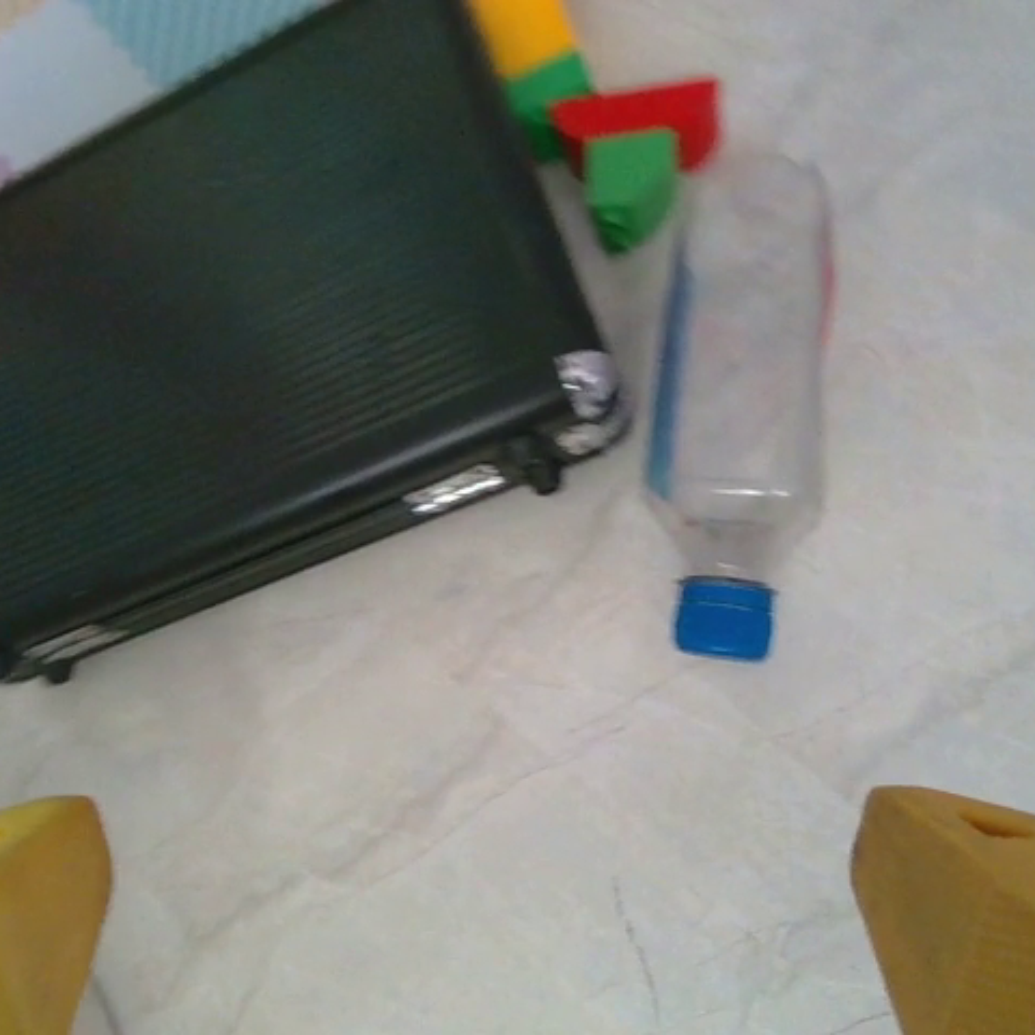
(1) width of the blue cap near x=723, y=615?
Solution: 0.029 m.
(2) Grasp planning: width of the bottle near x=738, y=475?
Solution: 0.051 m.
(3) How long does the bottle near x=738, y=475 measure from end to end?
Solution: 0.171 m.
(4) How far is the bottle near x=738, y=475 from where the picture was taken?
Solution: 0.258 m.
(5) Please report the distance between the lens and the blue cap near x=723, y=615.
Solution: 0.260 m.
